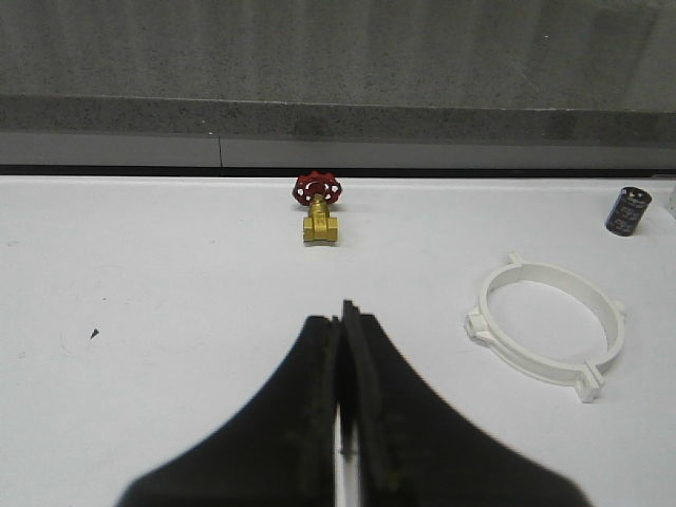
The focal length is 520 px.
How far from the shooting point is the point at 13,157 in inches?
22.67

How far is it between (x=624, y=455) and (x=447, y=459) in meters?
0.374

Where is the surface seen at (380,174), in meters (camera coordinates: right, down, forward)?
(0.051, -0.067, 0.629)

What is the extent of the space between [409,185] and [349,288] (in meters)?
0.189

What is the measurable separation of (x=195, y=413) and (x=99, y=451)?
6.4 cm

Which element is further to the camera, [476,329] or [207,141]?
[207,141]

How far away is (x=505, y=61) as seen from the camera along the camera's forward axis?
2.197ft

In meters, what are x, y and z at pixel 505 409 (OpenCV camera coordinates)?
(0.124, 0.133, 0.387)

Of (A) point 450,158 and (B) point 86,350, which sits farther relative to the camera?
(A) point 450,158

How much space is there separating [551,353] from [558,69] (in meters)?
0.396

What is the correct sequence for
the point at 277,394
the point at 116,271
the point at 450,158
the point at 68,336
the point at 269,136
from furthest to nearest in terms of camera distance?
the point at 450,158, the point at 269,136, the point at 116,271, the point at 68,336, the point at 277,394

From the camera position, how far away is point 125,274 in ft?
1.548

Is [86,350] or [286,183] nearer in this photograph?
[86,350]

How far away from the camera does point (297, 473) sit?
6.1 centimetres

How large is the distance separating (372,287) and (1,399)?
0.298 meters

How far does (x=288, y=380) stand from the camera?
0.090 m

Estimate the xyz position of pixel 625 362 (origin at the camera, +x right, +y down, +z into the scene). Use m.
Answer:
(0.234, 0.108, 0.427)

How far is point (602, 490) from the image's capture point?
1.125ft

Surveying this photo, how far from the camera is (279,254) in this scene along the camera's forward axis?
1.658 feet

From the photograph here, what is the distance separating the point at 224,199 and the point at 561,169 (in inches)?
16.15

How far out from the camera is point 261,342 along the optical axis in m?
0.421

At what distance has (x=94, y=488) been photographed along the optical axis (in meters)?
0.326

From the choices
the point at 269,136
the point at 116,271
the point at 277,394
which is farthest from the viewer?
the point at 269,136
